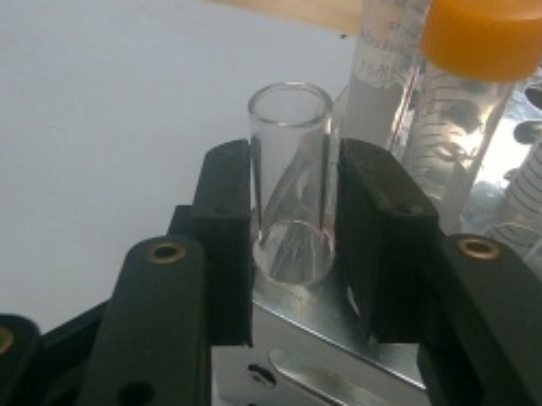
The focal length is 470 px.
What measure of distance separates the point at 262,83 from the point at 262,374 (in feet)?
0.64

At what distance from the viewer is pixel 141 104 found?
0.868ft

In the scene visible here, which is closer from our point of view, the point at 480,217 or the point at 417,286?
the point at 417,286

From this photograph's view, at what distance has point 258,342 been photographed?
11.4 centimetres

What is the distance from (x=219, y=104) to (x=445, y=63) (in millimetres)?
196

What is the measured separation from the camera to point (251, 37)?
0.32 m

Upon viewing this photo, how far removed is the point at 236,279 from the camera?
7.2 cm

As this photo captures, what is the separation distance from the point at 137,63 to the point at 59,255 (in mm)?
147

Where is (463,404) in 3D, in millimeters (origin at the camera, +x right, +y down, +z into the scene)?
(26, 27, 64)

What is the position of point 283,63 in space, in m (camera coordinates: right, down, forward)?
(0.008, -0.089, 0.296)

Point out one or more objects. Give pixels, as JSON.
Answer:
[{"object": "small uncapped clear tube", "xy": [292, 180]}]

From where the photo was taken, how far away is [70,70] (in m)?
0.28

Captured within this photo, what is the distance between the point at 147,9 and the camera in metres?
0.34

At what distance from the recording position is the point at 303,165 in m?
0.08

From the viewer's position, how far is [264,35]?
1.046 ft

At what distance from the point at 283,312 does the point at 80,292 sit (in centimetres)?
11.4

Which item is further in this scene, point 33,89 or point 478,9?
point 33,89

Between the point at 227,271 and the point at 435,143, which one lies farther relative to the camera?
the point at 435,143
